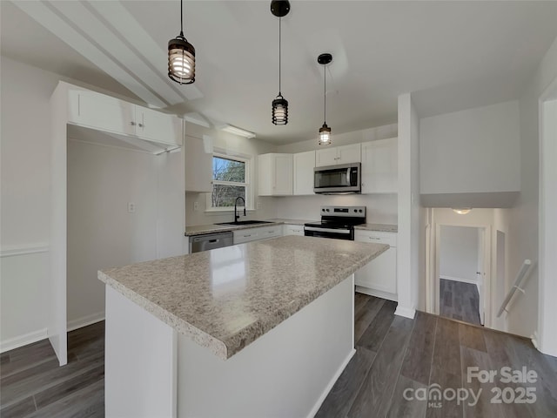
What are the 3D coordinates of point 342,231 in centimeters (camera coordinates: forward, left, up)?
(331, -89, -31)

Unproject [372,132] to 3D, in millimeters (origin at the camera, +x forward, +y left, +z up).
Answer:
(3842, -1512, 1231)

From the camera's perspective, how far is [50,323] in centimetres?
216

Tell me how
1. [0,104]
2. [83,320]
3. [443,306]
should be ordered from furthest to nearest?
[443,306]
[83,320]
[0,104]

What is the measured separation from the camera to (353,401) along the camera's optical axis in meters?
1.51

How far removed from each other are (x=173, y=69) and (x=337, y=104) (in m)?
2.28

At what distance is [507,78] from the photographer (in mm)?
2289

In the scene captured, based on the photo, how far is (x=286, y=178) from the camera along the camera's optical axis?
14.3 feet

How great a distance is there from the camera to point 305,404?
136 cm

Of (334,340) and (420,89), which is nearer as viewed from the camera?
(334,340)

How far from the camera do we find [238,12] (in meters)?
1.51

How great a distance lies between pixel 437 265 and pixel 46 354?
6.10 metres

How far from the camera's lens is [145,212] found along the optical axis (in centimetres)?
287

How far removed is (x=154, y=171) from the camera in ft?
9.57

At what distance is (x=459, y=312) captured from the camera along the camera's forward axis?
5.63 metres

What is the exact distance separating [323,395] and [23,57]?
348 cm

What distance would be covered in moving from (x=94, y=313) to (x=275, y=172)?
3.15m

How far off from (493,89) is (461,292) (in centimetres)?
560

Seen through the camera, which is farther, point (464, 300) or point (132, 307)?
point (464, 300)

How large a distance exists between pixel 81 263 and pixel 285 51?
278 cm

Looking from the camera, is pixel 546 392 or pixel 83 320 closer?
pixel 546 392

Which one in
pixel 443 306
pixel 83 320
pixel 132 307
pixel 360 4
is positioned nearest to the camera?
pixel 132 307

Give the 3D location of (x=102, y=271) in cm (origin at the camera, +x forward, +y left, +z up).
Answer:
(106, 78, -28)
